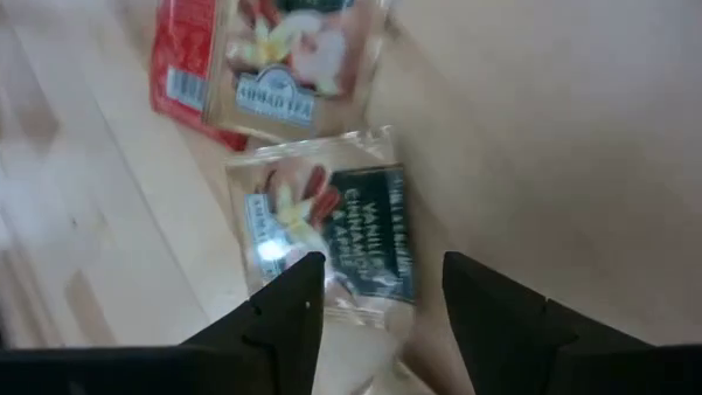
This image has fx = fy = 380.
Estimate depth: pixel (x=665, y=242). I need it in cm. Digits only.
9.0

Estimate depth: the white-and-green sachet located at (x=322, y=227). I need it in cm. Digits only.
13.3

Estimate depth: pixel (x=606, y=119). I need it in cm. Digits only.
9.4

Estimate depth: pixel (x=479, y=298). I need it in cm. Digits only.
8.2

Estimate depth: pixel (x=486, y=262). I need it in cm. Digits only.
11.2

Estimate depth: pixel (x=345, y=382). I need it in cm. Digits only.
14.4

